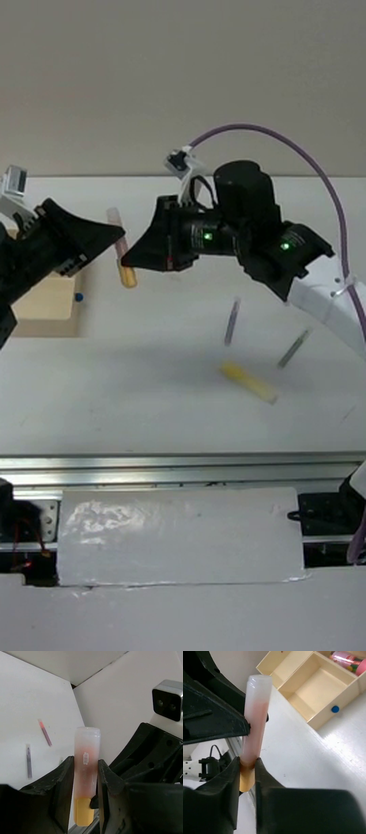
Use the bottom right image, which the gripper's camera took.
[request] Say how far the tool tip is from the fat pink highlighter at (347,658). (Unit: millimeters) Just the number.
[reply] 422
